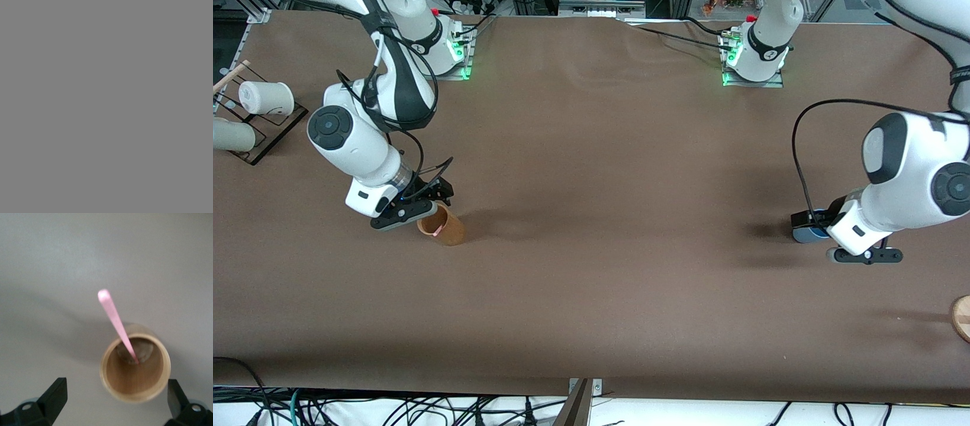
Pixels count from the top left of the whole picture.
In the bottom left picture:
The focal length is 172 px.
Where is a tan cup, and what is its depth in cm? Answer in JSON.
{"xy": [135, 366], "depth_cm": 30.2}
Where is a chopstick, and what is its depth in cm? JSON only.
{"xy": [115, 322], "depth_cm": 13.6}
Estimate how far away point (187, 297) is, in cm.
31.2
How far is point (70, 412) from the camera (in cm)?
33.4
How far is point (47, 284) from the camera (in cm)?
31.4
